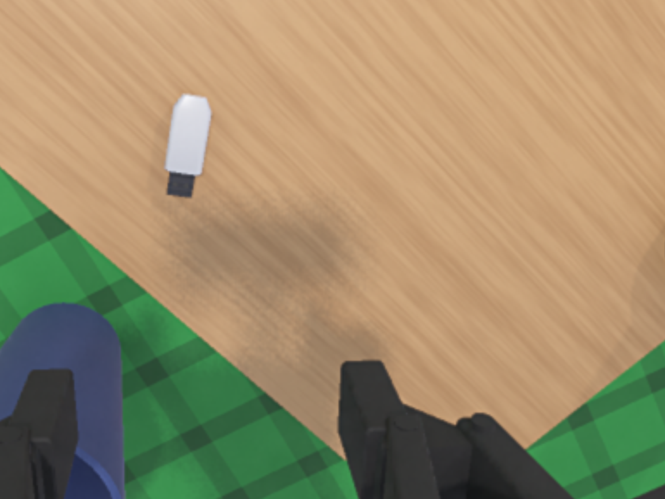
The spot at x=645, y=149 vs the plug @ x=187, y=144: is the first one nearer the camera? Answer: Nope.
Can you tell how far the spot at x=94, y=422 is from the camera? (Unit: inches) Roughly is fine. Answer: 10 inches.
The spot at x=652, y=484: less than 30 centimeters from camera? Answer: Nope.
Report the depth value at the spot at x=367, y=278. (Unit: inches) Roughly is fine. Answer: 14 inches.
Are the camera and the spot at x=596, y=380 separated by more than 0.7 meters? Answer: Nope.
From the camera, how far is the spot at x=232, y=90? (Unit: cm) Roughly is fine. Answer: 31 centimeters.
